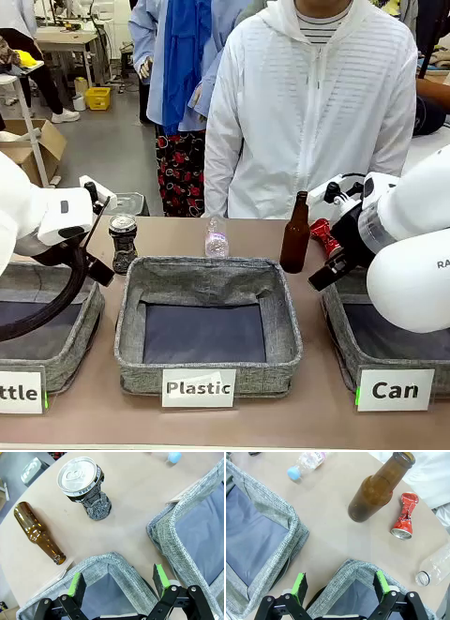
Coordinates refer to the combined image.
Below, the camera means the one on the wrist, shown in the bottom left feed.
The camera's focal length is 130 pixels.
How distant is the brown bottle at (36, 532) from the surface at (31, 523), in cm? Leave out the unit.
2.7
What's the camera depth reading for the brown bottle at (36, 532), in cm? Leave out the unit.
23.8
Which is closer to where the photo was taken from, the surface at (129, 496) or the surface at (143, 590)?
surface at (143, 590)
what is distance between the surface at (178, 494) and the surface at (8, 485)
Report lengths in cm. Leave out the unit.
214.6
